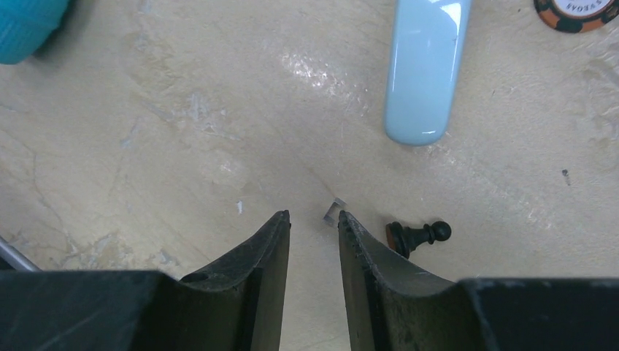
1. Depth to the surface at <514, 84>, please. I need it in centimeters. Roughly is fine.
16 centimeters.
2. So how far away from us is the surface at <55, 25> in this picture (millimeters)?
194 millimeters.
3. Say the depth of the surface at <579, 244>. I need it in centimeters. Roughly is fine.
16 centimeters.
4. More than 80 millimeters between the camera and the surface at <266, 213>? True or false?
True.
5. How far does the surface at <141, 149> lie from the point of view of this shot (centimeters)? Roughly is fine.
21 centimeters.
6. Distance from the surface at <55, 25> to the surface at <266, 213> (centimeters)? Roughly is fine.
17 centimeters.
